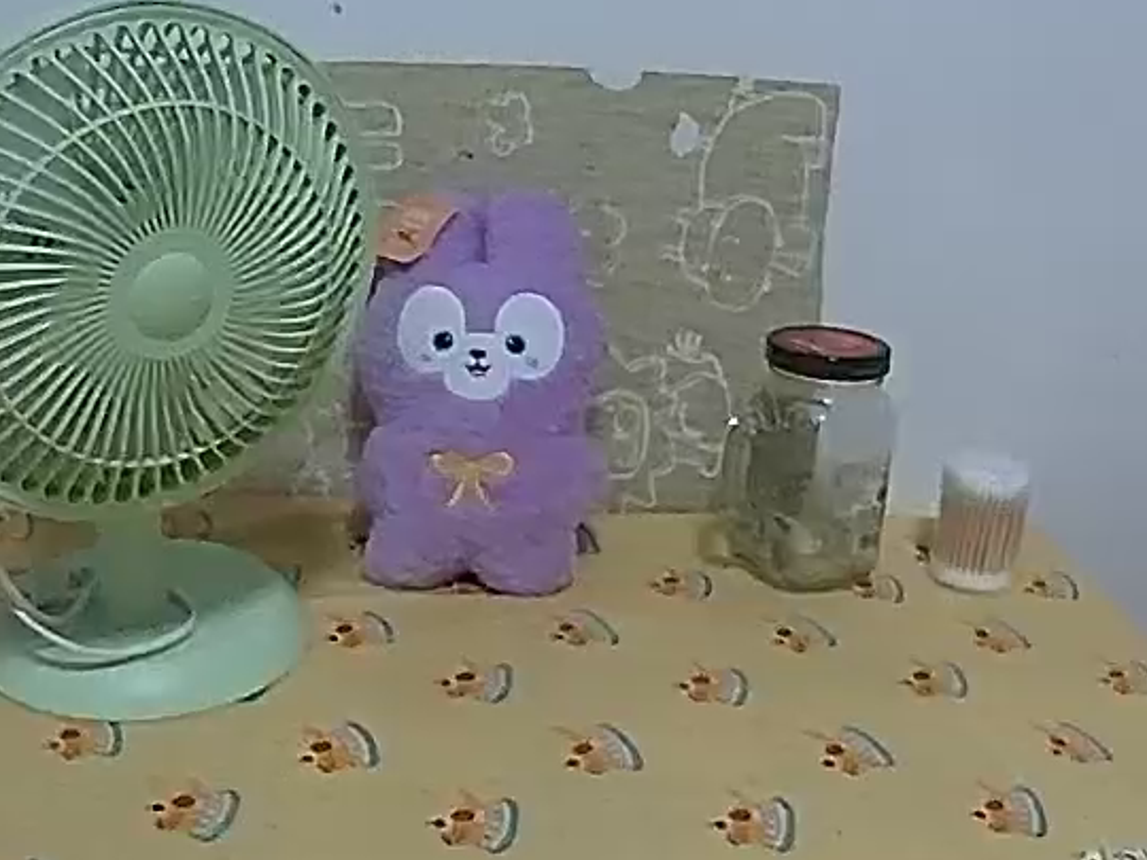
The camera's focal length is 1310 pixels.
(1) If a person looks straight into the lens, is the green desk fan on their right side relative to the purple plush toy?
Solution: yes
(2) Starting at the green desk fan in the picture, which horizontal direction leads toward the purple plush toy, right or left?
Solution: right
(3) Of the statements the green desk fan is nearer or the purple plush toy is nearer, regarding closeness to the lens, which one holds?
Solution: the green desk fan is nearer
